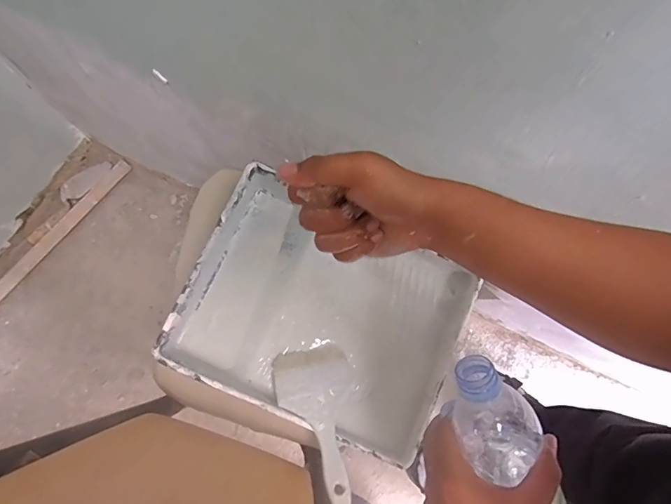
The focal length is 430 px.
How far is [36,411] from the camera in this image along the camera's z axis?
3.541 feet

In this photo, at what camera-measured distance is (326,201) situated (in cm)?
32.3

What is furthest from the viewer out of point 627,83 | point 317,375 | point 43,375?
point 43,375

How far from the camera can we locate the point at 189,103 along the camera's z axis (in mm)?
665

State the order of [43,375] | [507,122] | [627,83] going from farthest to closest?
[43,375] → [507,122] → [627,83]

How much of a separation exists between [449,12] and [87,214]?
116.1 centimetres

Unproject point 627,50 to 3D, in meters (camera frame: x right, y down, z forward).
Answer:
(0.194, -0.134, 0.286)

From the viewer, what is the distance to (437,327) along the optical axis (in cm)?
60.3

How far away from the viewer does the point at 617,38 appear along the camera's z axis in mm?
281

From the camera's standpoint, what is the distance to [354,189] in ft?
1.032

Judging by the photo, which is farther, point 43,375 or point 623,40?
point 43,375

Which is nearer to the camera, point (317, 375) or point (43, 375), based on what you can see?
point (317, 375)

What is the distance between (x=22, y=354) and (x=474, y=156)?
1.229m

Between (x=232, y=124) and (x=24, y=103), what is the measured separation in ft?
2.500

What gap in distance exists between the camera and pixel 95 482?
1.178 ft

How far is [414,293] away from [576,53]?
14.51 inches

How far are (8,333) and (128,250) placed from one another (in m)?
0.369

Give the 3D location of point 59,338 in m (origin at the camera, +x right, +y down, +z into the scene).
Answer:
(-0.732, 0.230, 1.142)

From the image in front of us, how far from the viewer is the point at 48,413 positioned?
107.2 centimetres

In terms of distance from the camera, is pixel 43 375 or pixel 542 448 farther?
pixel 43 375

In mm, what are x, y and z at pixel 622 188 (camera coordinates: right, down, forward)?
(277, -61, 416)

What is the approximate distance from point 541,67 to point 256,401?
1.509 ft

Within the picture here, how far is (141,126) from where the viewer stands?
0.872 metres
